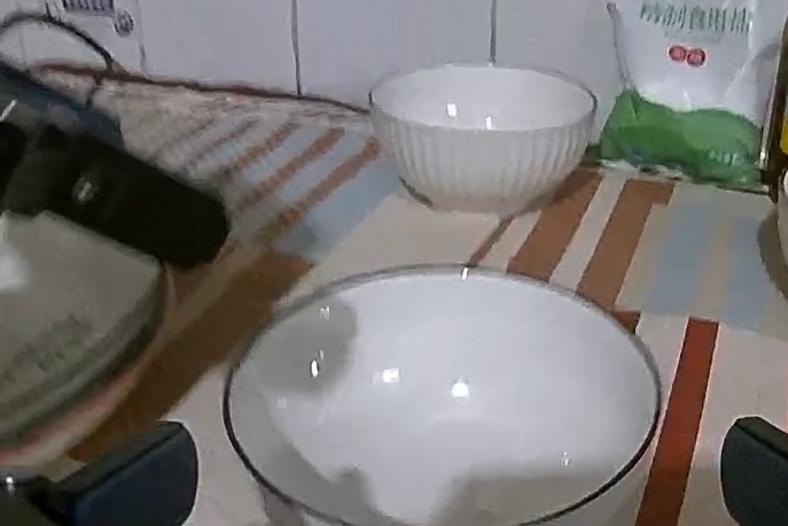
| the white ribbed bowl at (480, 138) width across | 10.6 cm |
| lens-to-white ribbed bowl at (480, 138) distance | 39.8 cm |
